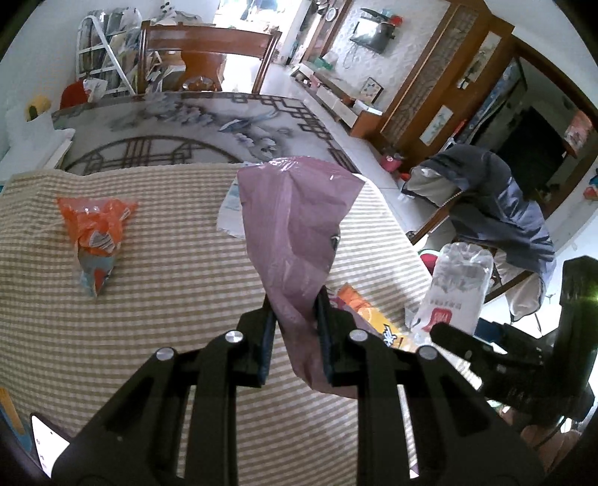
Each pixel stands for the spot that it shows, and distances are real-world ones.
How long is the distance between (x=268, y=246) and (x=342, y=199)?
0.04 m

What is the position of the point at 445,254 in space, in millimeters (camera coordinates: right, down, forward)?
(128, 18, 168)

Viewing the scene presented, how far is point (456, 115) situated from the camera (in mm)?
1593

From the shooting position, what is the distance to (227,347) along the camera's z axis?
0.07 metres

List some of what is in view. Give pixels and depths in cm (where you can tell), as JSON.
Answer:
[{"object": "bench", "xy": [168, 329], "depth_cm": 19.1}, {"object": "orange wrapper", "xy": [95, 239]}, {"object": "pink plastic bag", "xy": [299, 224], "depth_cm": 10.0}]

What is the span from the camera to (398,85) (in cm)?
208.0

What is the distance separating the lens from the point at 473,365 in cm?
9.9

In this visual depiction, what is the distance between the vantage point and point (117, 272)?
0.20m

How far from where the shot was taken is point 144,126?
35.3cm

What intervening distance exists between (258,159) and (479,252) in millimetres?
366

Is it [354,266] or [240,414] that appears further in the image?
[354,266]

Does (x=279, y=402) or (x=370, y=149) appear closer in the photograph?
(x=279, y=402)

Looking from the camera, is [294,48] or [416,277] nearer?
[416,277]

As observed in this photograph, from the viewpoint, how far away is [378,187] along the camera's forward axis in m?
1.99

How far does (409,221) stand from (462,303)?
1.94 meters

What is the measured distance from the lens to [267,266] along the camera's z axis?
0.320ft

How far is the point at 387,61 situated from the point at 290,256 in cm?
315.9

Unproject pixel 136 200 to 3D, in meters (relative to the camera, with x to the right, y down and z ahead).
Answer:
(-0.220, -0.047, 0.257)
